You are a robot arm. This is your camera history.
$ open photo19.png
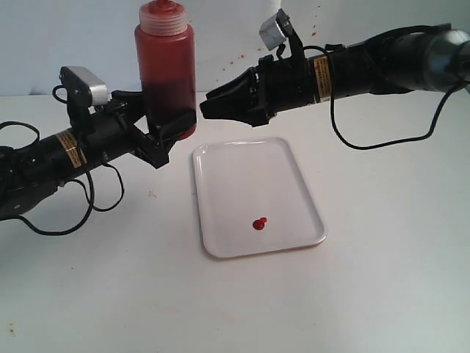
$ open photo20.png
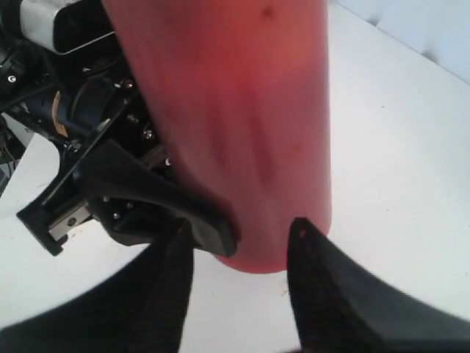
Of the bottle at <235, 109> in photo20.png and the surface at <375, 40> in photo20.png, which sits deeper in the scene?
the surface at <375, 40> in photo20.png
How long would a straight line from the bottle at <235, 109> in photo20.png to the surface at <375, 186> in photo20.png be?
about 32.8cm
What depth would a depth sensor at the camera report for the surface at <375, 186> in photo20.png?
about 40.2cm
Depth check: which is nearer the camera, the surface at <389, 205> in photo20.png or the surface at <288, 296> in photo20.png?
the surface at <288, 296> in photo20.png
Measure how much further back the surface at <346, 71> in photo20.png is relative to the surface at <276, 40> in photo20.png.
about 51.2cm
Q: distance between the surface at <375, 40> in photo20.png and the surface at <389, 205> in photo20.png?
about 43.2cm
